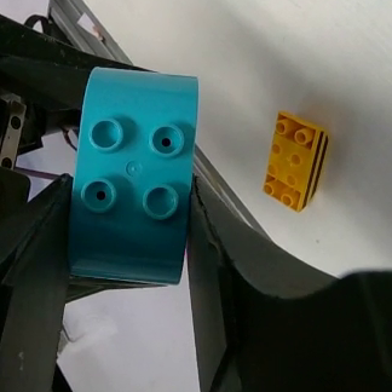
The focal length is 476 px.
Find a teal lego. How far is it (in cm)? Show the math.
Position in the image: (128, 187)
Opposite edges: (123, 280), (142, 72)
Apparent size = sqrt((142 - 123)^2 + (280 - 72)^2) = 209 px
Actual size ≈ 5.9 cm
Distance from the camera = focal length * actual size / apparent size = 476 * 5.9 / 209 = 13.4 cm
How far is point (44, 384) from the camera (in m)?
0.098
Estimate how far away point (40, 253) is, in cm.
9.3
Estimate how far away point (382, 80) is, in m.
0.270
